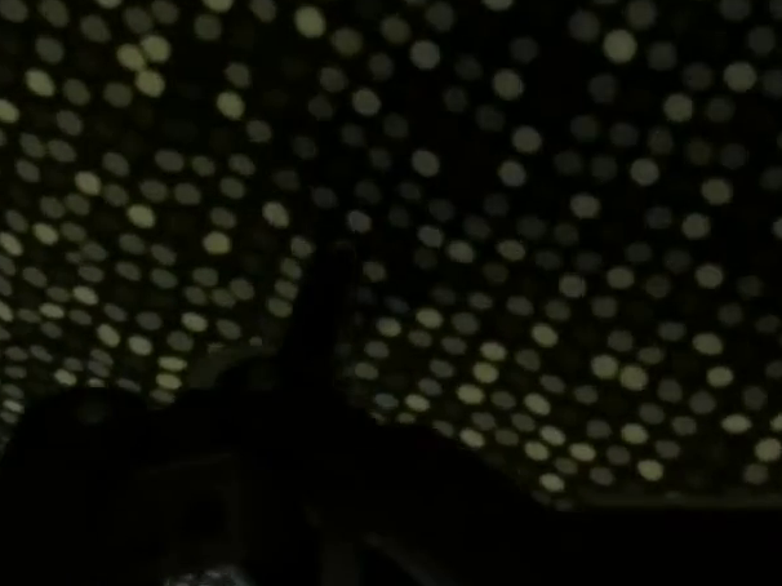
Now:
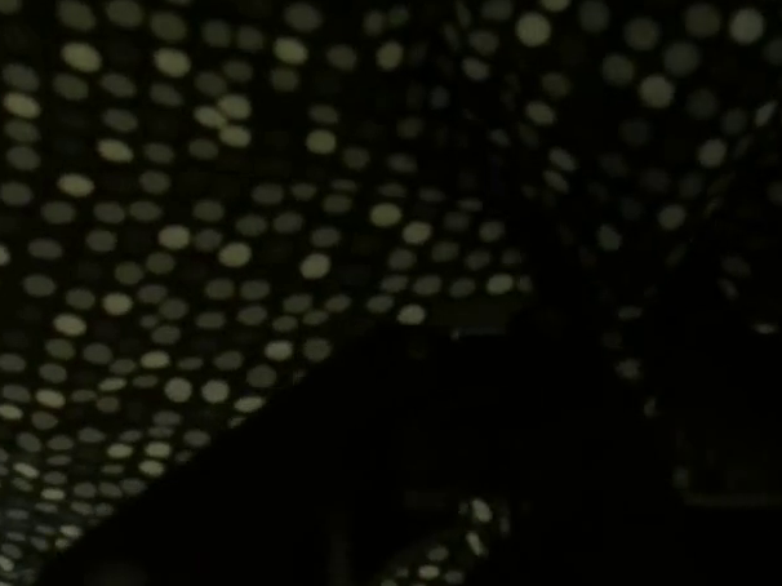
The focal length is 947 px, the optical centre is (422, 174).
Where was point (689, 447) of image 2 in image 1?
on the gripper
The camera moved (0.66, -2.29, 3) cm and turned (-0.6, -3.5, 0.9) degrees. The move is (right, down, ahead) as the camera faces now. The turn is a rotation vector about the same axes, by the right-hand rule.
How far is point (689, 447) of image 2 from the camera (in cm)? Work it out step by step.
Same point in image 1: it moves with the camera, so can't triangulate
Depth by eye ≈ 11.6 cm
